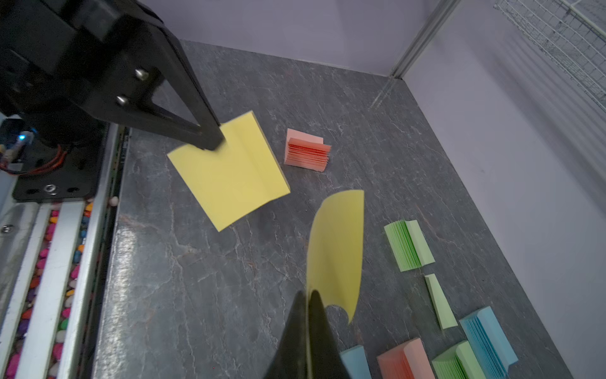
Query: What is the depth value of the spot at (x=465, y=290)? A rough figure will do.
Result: ~40 centimeters.
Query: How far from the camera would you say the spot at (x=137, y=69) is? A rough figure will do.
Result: ~12 centimeters.
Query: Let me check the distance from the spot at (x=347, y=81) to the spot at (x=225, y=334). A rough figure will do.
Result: ~58 centimeters.
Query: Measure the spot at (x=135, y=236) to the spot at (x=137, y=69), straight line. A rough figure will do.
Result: ~22 centimeters.
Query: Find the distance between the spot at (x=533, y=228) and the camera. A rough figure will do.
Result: ~44 centimeters.
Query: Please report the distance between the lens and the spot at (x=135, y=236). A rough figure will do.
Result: ~27 centimeters.
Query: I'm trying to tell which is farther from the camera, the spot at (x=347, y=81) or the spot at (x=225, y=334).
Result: The spot at (x=347, y=81).
